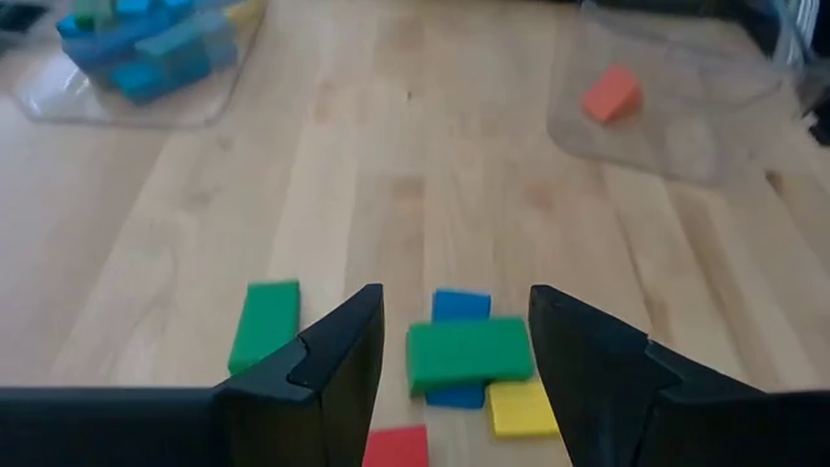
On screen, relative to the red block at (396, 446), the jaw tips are higher.
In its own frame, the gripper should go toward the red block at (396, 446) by 2.0 cm to the left and 9.5 cm down.
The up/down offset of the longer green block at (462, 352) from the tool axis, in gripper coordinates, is 6.7 cm down.
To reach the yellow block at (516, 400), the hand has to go right.
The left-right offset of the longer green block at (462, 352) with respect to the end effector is 1.1 cm to the right.
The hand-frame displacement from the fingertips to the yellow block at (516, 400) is 3.8 cm to the right, 9.2 cm down and 7.2 cm forward.
